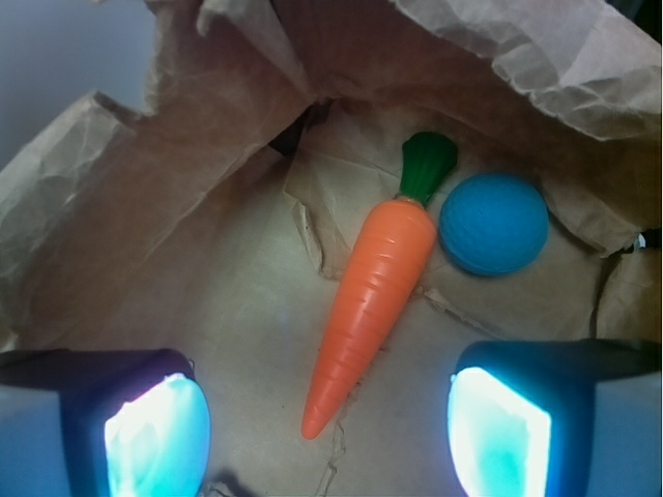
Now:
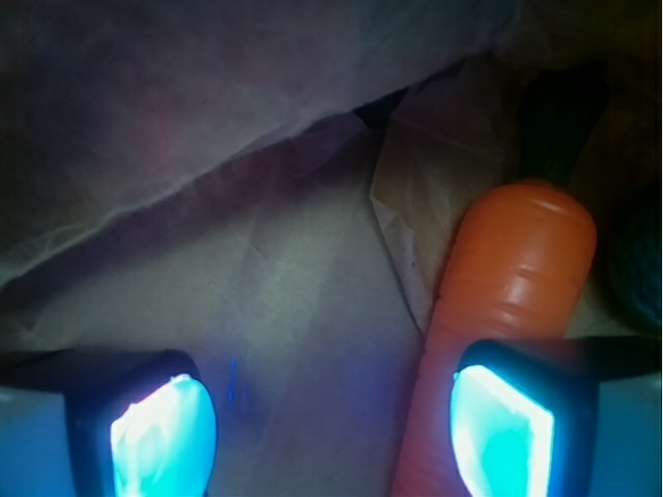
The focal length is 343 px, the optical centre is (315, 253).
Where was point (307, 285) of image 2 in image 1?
[248, 251]
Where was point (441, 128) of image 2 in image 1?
[330, 151]
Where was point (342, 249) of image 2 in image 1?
[268, 229]
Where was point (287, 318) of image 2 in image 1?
[237, 270]
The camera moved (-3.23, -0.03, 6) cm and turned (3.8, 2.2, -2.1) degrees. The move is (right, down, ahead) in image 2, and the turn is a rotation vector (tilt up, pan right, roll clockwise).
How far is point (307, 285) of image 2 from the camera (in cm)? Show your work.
Same point in image 1: (248, 251)
Lens distortion: small
With the camera's turn undone = (248, 251) rotated by (-3.8, -2.2, 2.1) degrees = (234, 271)
Parallax in x = 234 - 307 = -73 px
Pixels from centre = 234 - 315 = -81 px
Depth = (focal length · move right - pixels from centre · move ahead) / parallax = (343 · (-3.23) - (-81) · 6) / (-73) = (-1107.89 - (-486)) / (-73) = -621.89 / (-73) = 8.5 cm
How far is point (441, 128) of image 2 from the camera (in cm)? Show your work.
Same point in image 1: (330, 151)
Lens distortion: small
With the camera's turn undone = (330, 151) rotated by (-3.8, -2.2, 2.1) degrees = (320, 176)
Parallax in x = 320 - 441 = -121 px
Pixels from centre = 320 - 315 = 5 px
Depth = (focal length · move right - pixels from centre · move ahead) / parallax = (343 · (-3.23) - 5 · 6) / (-121) = (-1107.89 - 30) / (-121) = -1137.89 / (-121) = 9.4 cm
